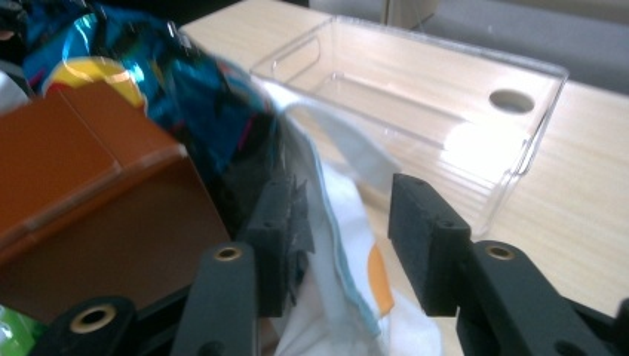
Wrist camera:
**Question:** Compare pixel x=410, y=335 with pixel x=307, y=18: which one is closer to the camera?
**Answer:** Pixel x=410, y=335 is in front.

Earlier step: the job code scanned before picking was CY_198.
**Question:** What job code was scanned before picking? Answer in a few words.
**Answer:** CY_198

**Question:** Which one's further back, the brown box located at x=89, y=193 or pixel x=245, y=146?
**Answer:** Farther: pixel x=245, y=146

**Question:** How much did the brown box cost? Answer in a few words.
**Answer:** Can't tell from the photo.

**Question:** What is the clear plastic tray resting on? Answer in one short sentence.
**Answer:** The clear plastic tray is on a light wood-coloured surface.

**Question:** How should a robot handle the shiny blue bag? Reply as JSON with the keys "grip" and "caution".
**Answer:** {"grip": "gentle pinch on an edge", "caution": "avoid squeezing hard, as it could crush the contents or tear the bag"}

